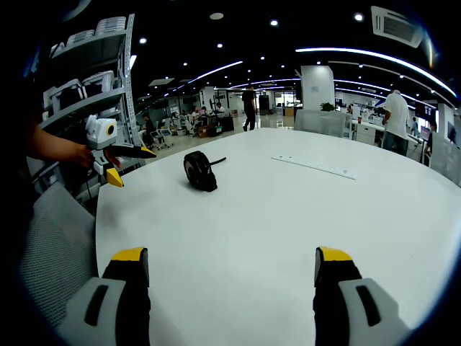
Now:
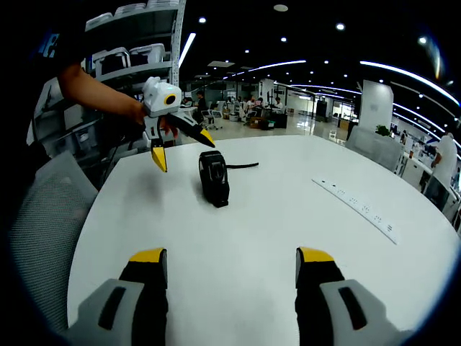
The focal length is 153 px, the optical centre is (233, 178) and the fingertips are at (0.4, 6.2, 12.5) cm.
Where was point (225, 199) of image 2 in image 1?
[214, 184]
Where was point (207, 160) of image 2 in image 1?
[193, 158]
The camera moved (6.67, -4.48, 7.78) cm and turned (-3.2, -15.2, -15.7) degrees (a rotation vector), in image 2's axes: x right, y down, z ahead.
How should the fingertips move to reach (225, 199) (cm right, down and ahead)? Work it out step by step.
Match in image 1: (214, 184)
Lens distortion: small
Without the rotation = (214, 184) rotated by (3.2, 15.2, 15.7) degrees = (255, 176)
Parallax in x = 255 - 225 = 30 px
Pixels from centre = 255 - 233 = 22 px
Depth = (focal length × move right - pixels from centre × move ahead) / parallax = (153 × 6.67 - 22 × 7.78) / 30 = (1020.51 - 171.16) / 30 = 849.35 / 30 = 28.3 cm
Right of the camera = (x - centre x) × depth / focal length = (225 - 233) × 28.3 / 153 = -1.5 cm
Down from the camera = (y - centre y) × depth / focal length = (199 - 178) × 28.3 / 153 = 3.9 cm
Offset = (right, down, depth) - fingertips = (-1.5, 3.9, 28.3) - (0.4, 6.2, 12.5) = (-1.9, -2.3, 15.8) cm
Between the fingers? no
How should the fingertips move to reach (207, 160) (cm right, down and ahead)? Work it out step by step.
Match in image 1: (193, 158)
Lens distortion: small
Without the rotation = (193, 158) rotated by (3.2, 15.2, 15.7) degrees = (242, 146)
Parallax in x = 242 - 207 = 35 px
Pixels from centre = 242 - 233 = 9 px
Depth = (focal length × move right - pixels from centre × move ahead) / parallax = (153 × 6.67 - 9 × 7.78) / 35 = (1020.51 - 70.02) / 35 = 950.49 / 35 = 27.2 cm
Right of the camera = (x - centre x) × depth / focal length = (207 - 233) × 27.2 / 153 = -4.6 cm
Down from the camera = (y - centre y) × depth / focal length = (160 - 178) × 27.2 / 153 = -3.2 cm
Offset = (right, down, depth) - fingertips = (-4.6, -3.2, 27.2) - (0.4, 6.2, 12.5) = (-5.0, -9.4, 14.7) cm
Between the fingers? no
